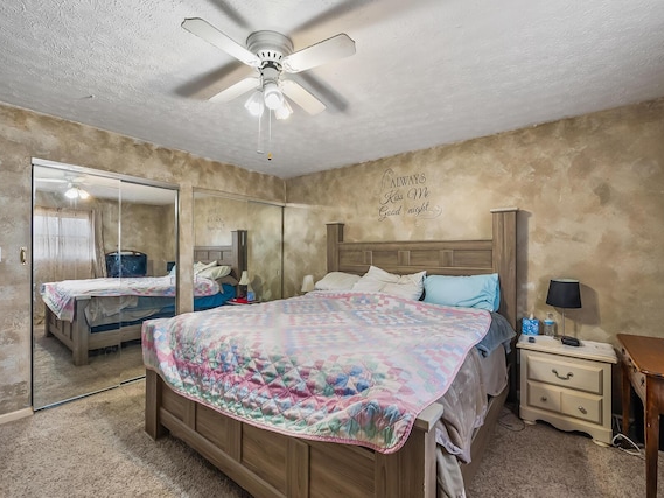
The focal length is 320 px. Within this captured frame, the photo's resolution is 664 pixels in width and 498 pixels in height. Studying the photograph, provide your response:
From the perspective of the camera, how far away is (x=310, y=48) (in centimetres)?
145

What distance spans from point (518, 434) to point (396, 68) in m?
2.57

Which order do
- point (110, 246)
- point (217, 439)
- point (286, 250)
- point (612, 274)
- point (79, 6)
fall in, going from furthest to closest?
point (286, 250) > point (110, 246) > point (612, 274) > point (217, 439) > point (79, 6)

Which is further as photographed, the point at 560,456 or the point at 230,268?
the point at 230,268

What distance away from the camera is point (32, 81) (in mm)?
2000

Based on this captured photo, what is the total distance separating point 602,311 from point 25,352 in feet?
14.6

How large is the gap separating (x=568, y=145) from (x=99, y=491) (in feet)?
12.8

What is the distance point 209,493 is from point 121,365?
2.04 metres

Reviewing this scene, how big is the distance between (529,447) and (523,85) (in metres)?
2.36

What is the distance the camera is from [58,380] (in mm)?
2627

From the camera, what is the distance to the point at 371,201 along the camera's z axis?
12.4 ft

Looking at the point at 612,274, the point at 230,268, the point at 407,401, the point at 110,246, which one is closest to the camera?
the point at 407,401

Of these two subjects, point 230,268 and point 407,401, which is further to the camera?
point 230,268

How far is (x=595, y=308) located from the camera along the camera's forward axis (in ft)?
8.29

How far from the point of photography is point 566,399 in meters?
2.28

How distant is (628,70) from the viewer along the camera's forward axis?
197 cm

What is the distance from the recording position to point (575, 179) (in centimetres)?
261

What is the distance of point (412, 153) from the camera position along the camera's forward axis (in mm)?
3476

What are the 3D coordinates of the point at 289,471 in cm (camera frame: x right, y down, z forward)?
(-19, 97, 140)

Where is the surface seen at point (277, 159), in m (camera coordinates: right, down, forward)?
(-0.65, -1.05, 3.73)

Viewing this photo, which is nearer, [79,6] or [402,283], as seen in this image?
[79,6]

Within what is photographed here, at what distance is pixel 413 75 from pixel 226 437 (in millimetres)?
2345

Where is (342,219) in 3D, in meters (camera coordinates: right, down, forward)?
(0.13, -0.37, 4.05)
